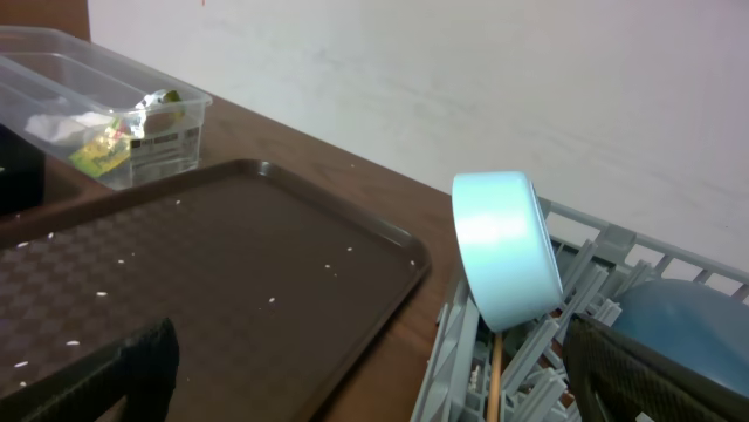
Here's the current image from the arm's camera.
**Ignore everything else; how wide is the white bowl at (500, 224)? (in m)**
Approx. 0.054 meters.

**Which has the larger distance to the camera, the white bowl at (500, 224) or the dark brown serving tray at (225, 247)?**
The dark brown serving tray.

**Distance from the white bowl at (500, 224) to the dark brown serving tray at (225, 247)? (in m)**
Approx. 0.268 meters.

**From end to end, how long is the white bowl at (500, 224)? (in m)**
Approx. 0.101 meters.

